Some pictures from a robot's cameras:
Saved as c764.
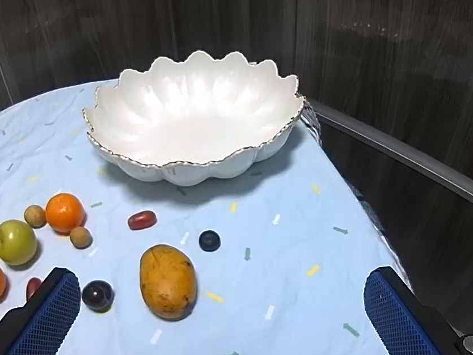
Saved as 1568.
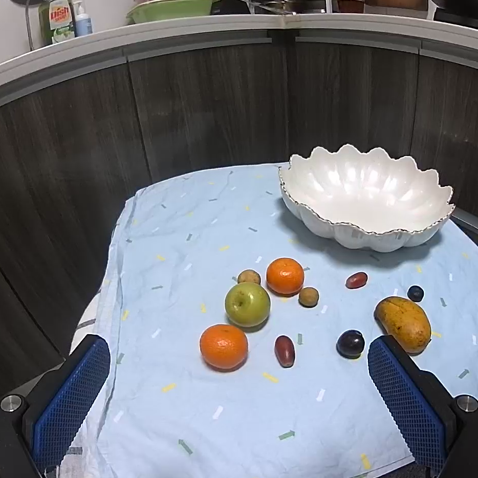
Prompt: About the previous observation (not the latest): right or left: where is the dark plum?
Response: left

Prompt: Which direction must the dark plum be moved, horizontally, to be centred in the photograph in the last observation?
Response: left

